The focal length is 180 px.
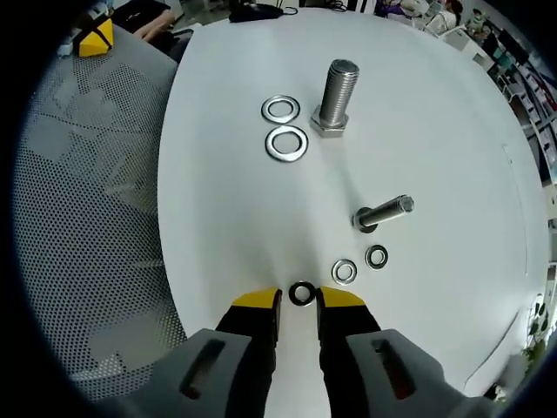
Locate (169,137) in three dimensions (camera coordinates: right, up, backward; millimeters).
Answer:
(-126, 76, -153)

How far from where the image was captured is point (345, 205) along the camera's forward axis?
13.7 cm

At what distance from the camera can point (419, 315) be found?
117 mm

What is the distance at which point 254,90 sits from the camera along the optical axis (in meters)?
0.162

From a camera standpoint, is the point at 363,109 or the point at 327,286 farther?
the point at 363,109

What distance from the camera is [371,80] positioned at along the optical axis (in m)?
0.168

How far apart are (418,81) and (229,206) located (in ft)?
1.017

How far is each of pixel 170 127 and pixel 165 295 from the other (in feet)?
0.569

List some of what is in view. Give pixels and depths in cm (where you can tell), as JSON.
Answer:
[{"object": "larger bolt", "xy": [335, 97], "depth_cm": 10.6}, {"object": "small threaded stud", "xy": [383, 212], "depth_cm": 9.2}, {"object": "grey mesh chair", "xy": [87, 218]}, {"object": "small dark washer", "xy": [301, 293], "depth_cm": 12.5}, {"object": "white tabletop", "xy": [435, 131], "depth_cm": 15.5}]

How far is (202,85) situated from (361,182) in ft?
0.686

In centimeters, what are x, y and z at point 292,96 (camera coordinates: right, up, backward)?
(0.4, 11.3, -15.9)

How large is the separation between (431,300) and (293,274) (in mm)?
137

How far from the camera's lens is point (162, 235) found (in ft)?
0.437

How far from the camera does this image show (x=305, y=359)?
11.3cm

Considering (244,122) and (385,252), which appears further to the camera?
(244,122)

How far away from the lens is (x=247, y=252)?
13.1 centimetres

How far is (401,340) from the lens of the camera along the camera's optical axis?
0.158ft
